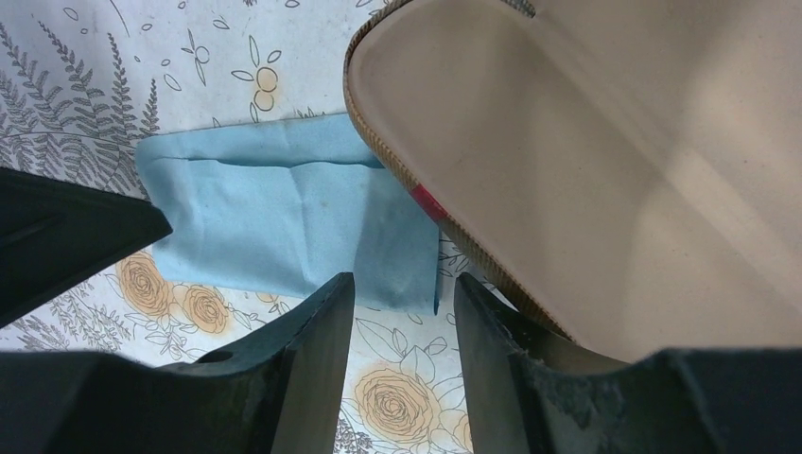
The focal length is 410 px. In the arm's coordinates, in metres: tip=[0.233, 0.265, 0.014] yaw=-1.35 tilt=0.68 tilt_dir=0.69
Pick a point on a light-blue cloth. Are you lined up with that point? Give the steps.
Light-blue cloth: pixel (282, 202)
Going straight down, the gripper lands at: (411, 272)
Gap right in the picture ≈ -0.056 m
Gap up in the picture ≈ 0.024 m
Picture right, in the arm's axes = (cos(yaw), sin(yaw)) = (cos(-1.35), sin(-1.35)) = (0.219, -0.976)
Picture up, in the arm's axes = (-sin(yaw), cos(yaw)) = (0.976, 0.219)
Move = gap right · picture right + gap up · picture up = -0.056 · (0.219, -0.976) + 0.024 · (0.976, 0.219) = (0.011, 0.060) m
Target = tip + move = (0.233, 0.265) + (0.011, 0.060) = (0.244, 0.325) m
Distance to move = √(0.011² + 0.060²) = 0.061 m
Lined up (within 0.02 m)? 0.061 ≥ 0.02, so no
